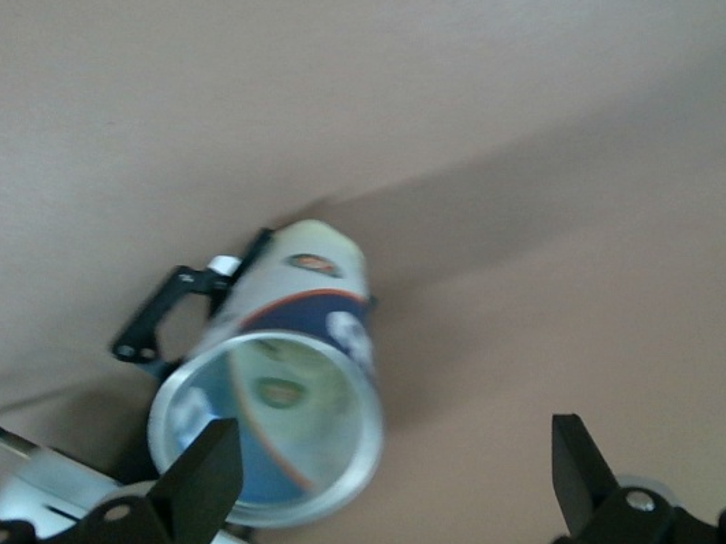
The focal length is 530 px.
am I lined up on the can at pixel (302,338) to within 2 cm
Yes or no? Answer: No
